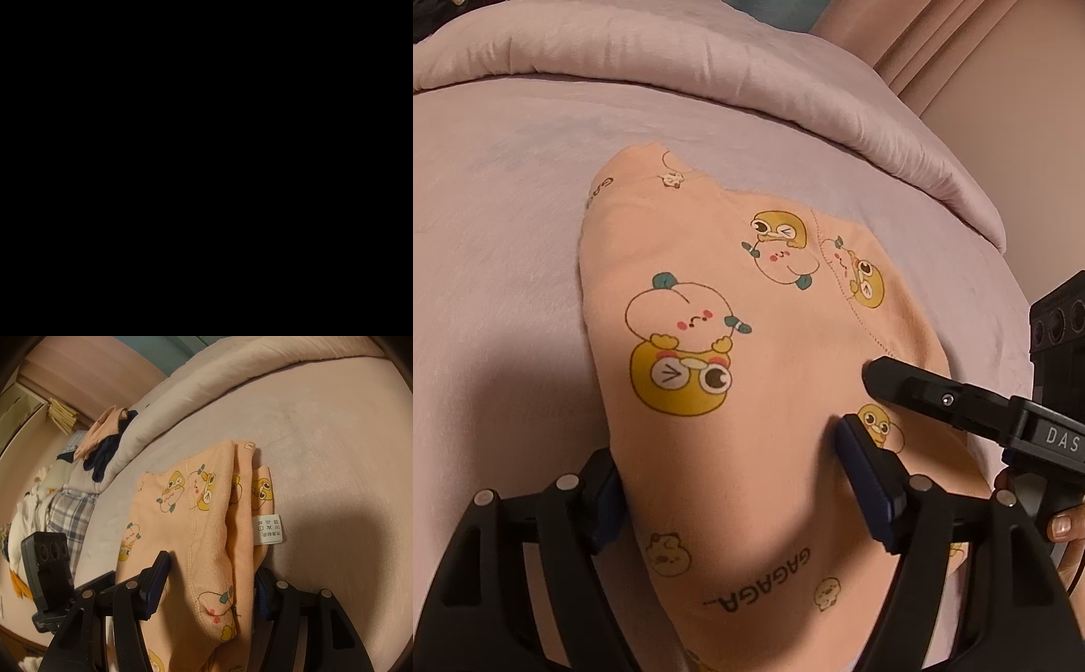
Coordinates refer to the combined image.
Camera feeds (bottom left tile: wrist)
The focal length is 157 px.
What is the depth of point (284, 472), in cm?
10.3
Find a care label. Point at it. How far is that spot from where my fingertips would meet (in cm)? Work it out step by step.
Where the fingertips would meet: pixel (206, 554), depth ≈ 12.9 cm
Care label: pixel (268, 528), depth ≈ 8.4 cm
Ahead = object depth − fingertip depth = 8.4 − 12.9 = -4.5 cm
Right of the fingertips ≈ 3.6 cm
Down from the fingertips ≈ -2.6 cm
Distance = √(ahead² + right² + down²) = √((-4.5)² + 3.6² + (-2.6)²) = 6.3 cm
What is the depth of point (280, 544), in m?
0.086
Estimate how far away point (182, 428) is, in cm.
24.6
